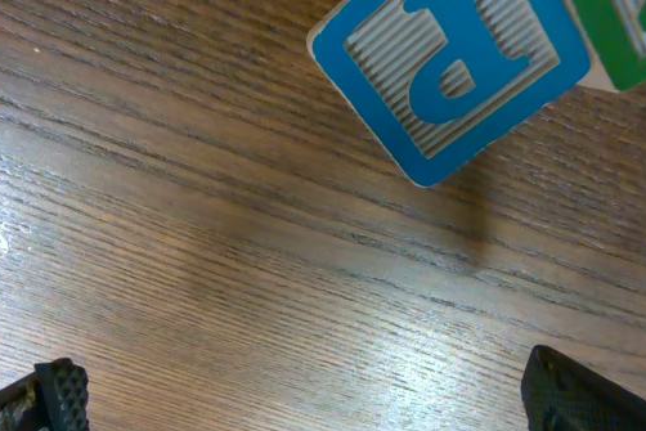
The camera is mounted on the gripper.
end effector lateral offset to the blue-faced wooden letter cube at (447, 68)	23 mm right
